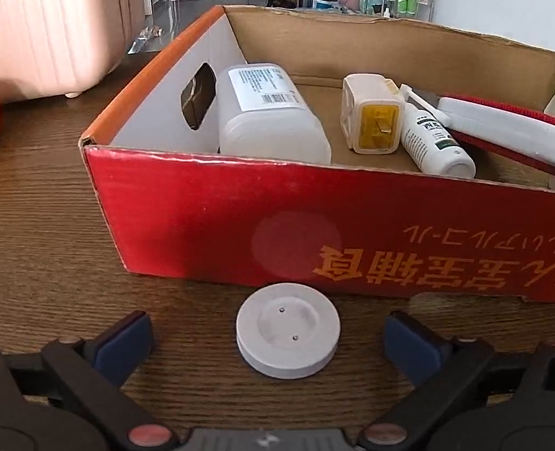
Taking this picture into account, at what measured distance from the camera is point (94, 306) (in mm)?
165

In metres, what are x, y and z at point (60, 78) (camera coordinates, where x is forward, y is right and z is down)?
(0.294, -0.187, -0.126)

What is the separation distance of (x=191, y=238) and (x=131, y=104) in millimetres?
64

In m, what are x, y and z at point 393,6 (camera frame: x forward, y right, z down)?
(1.555, 0.522, -0.974)

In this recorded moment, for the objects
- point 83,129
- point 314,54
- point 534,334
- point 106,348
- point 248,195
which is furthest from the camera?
point 314,54

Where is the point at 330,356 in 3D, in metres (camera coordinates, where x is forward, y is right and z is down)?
(0.145, 0.020, 0.049)

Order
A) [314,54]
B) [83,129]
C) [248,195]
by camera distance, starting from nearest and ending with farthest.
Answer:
[248,195] < [83,129] < [314,54]

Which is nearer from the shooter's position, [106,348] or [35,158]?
[106,348]

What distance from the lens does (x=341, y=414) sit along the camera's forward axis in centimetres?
13.4

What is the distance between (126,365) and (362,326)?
9.5 centimetres

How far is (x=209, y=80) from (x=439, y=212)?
179mm

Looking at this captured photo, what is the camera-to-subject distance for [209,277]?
0.171 meters

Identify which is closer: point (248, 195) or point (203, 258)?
point (248, 195)

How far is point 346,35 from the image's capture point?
0.299 metres

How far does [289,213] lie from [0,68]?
31.6 cm

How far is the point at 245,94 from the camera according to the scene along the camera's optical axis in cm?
16.9

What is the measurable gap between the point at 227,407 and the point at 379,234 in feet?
0.271

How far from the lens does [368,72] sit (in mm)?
318

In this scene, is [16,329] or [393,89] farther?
[393,89]

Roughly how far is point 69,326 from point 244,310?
7.9 centimetres

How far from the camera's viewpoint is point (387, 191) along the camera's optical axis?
4.94 inches

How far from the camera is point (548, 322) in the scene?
6.21 inches

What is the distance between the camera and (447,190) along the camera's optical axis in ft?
0.401
